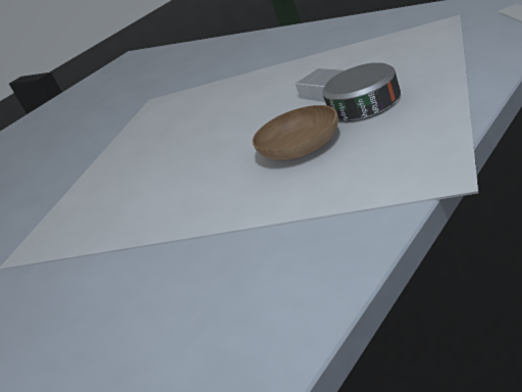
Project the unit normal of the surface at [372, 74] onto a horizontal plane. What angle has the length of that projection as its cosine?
Around 90 deg
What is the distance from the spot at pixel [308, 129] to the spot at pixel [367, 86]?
Around 8.2 centimetres
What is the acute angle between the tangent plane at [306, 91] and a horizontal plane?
Around 90 deg
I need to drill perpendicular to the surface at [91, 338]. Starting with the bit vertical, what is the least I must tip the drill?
Around 0 deg
